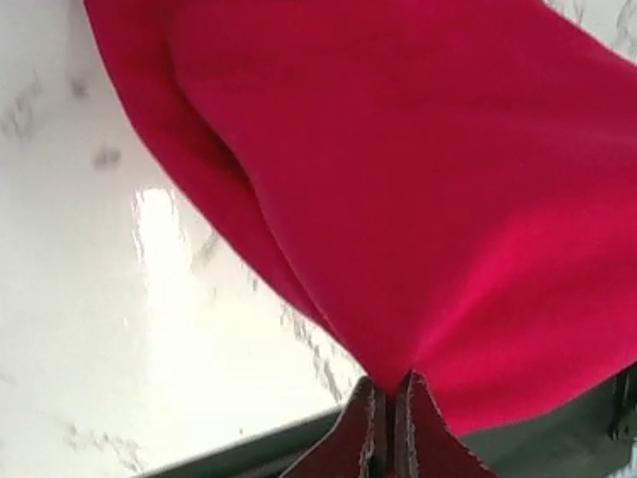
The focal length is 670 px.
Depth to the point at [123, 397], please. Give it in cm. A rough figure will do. Maybe 28 cm.
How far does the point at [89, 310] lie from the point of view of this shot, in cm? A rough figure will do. It's about 27 cm away.
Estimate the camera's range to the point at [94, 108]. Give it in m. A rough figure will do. Maybe 0.25 m.
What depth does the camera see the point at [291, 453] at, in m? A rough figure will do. 0.34 m, roughly.
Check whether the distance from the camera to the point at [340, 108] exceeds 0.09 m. Yes.
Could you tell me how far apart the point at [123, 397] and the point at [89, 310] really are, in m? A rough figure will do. I get 0.04 m.
